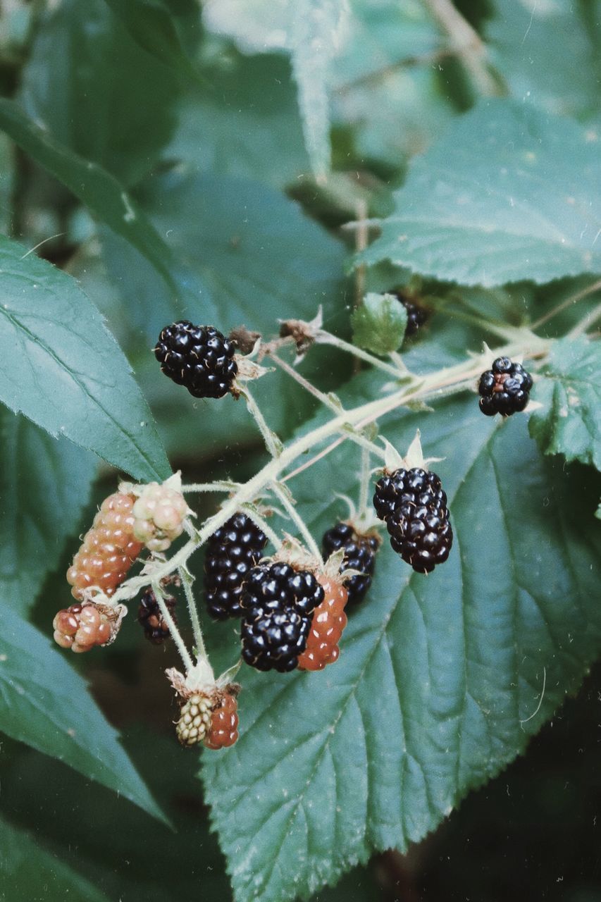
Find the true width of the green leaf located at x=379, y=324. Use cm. A gripper closing on the green leaf located at x=379, y=324 needs an opening of about 1.2 centimetres.
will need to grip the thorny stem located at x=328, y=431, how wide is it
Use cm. A gripper closing on the thorny stem located at x=328, y=431 needs an opening of about 0.4 centimetres.
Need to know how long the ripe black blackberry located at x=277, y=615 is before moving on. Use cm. Taking its longest dimension, the ripe black blackberry located at x=277, y=615 measures about 2.0 centimetres.
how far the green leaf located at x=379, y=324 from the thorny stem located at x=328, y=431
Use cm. The distance of the green leaf located at x=379, y=324 from the thorny stem located at x=328, y=431 is about 3.8 centimetres.
